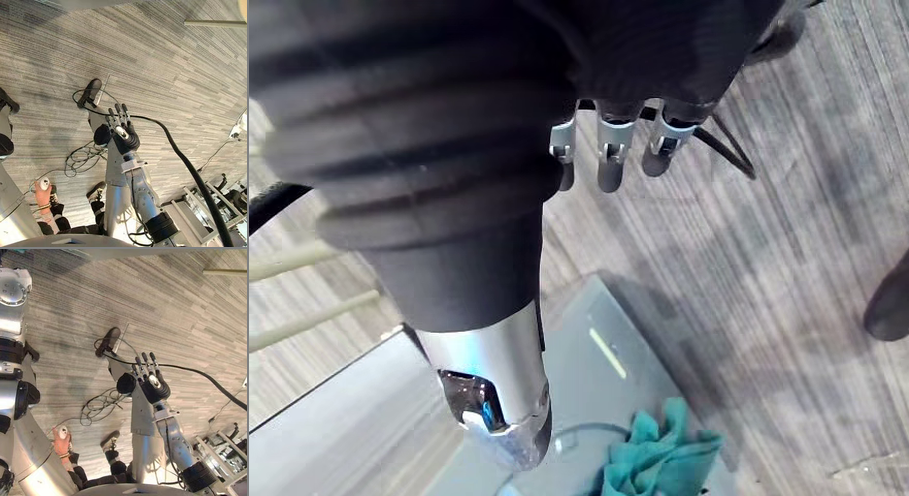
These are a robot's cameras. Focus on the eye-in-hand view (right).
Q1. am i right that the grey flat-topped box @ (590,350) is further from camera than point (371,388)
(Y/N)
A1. N.

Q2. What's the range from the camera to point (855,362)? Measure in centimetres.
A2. About 49.1 cm.

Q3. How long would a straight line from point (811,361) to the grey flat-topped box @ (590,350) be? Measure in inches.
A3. About 14.9 in.

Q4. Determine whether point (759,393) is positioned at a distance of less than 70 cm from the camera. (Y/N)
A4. Y.

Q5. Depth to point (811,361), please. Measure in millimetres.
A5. About 512 mm.

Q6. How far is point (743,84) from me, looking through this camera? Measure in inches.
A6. About 16.3 in.

